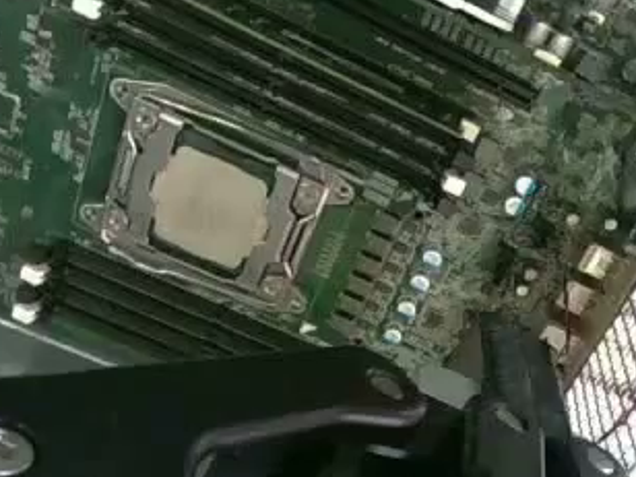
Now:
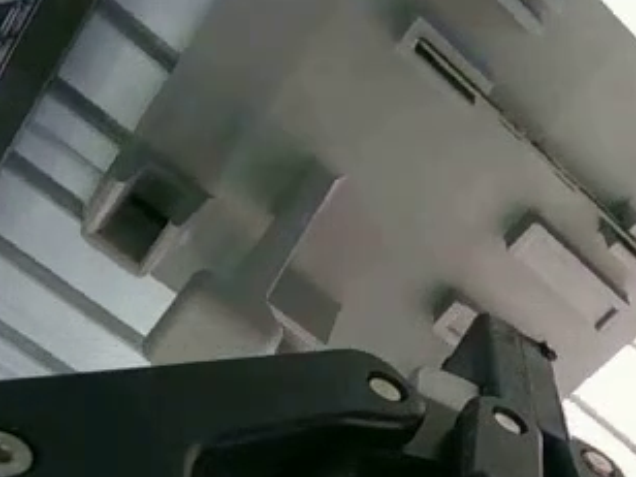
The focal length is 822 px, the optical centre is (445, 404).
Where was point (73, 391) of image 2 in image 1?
on the gripper
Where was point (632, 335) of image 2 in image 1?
out of view
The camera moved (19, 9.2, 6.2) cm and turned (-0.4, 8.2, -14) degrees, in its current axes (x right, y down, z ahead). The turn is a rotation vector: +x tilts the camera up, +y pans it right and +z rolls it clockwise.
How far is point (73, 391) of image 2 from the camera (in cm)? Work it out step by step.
Same point in image 1: it moves with the camera, so can't triangulate
Estimated depth ≈ 8.7 cm
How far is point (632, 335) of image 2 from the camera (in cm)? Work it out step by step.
Same point in image 1: out of view, so can't triangulate
Estimated depth ≈ 36.6 cm
